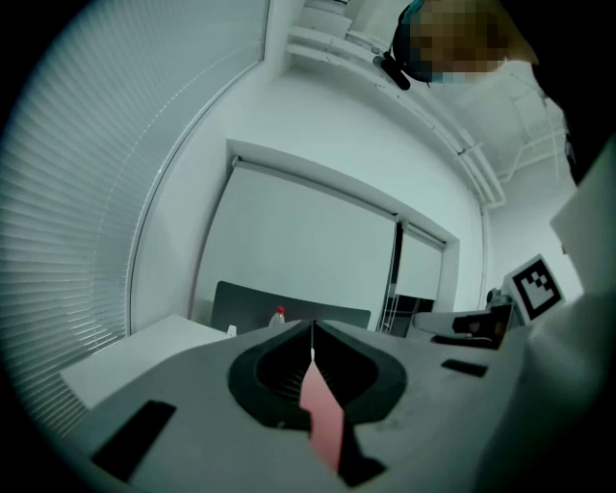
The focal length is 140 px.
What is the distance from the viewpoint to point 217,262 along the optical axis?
2.436 feet

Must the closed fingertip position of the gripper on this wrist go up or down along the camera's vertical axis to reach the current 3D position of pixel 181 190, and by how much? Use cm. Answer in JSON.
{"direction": "up", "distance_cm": 29.4}

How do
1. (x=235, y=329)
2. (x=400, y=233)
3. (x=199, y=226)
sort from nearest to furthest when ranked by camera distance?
(x=235, y=329) → (x=199, y=226) → (x=400, y=233)

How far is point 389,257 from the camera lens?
1.00 m

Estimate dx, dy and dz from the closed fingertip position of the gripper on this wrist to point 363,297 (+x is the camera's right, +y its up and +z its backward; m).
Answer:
(0.364, -0.295, -0.809)

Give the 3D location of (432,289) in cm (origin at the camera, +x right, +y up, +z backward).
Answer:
(123.4, -43.2, -114.7)

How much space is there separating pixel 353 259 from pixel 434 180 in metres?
1.18

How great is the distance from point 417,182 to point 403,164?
189 mm

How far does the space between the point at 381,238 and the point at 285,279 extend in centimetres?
74.2

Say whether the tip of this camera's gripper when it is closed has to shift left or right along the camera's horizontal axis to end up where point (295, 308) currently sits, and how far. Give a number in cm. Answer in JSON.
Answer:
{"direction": "left", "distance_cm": 7.1}

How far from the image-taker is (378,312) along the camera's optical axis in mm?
935

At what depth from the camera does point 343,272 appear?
2.965 feet

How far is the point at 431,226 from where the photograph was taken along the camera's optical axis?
3.444ft

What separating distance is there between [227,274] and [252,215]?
1.233 ft

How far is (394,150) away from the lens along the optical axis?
3.173 ft

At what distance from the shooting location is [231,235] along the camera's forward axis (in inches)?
30.57

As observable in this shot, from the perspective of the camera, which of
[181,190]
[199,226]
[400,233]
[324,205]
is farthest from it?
[400,233]

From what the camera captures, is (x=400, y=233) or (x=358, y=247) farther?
(x=400, y=233)

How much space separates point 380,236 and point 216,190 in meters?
1.16

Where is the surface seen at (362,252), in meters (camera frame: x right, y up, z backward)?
(0.366, -0.046, -0.950)

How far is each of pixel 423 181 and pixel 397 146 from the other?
384mm

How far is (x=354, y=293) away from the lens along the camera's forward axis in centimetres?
90.7

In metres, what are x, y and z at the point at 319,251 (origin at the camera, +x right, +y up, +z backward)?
(0.064, -0.036, -0.882)

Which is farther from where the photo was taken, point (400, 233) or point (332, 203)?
point (400, 233)

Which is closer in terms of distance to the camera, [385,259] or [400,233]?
[385,259]

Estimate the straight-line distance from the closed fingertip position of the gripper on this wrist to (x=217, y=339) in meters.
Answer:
0.67

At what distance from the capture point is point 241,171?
82.2cm
